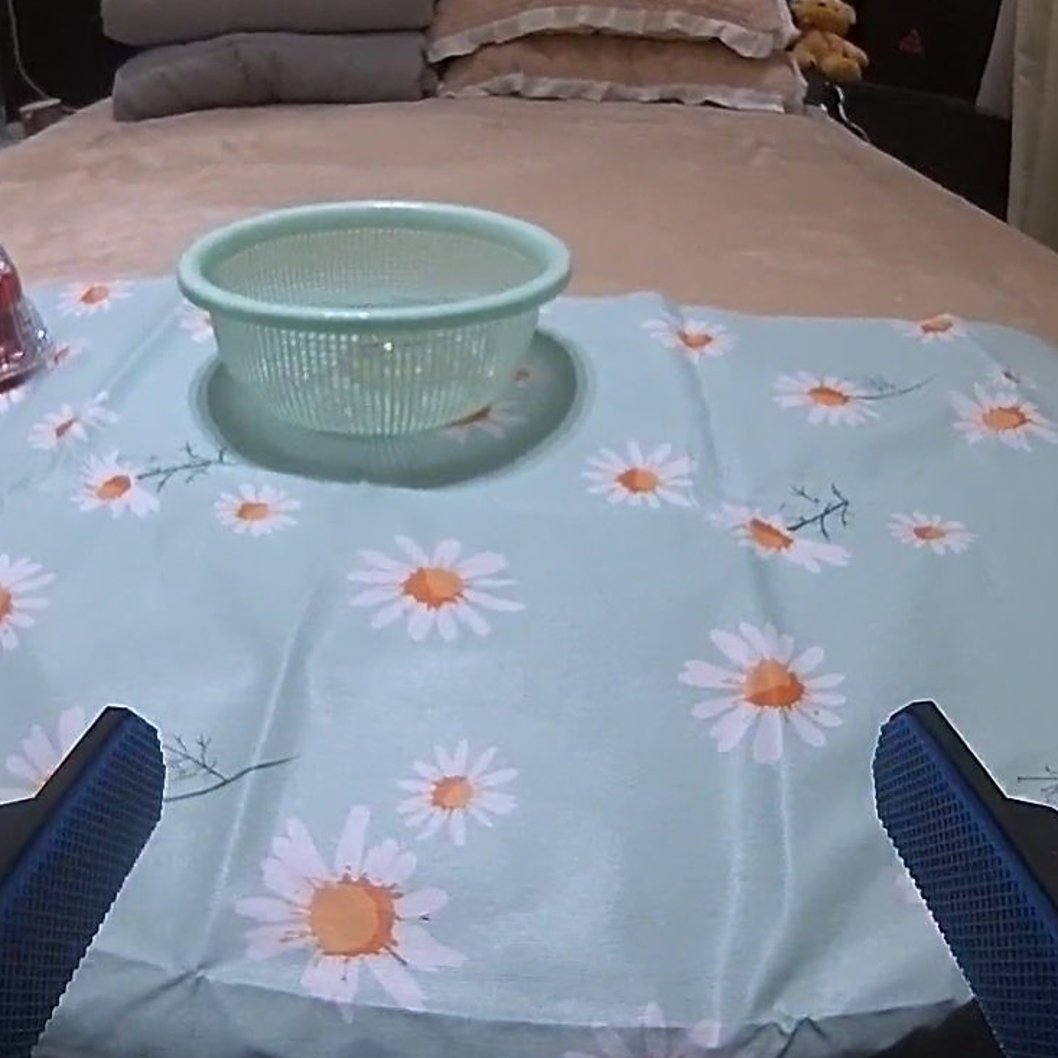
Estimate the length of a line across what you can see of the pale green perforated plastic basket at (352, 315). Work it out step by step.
Physical size ~ 15.5 cm
Opposite edges: (212, 318), (537, 318)
Size in pixels = 537 - 212 = 325 px
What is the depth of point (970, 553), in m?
0.351
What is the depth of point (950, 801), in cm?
8.8
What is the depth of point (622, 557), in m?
0.364
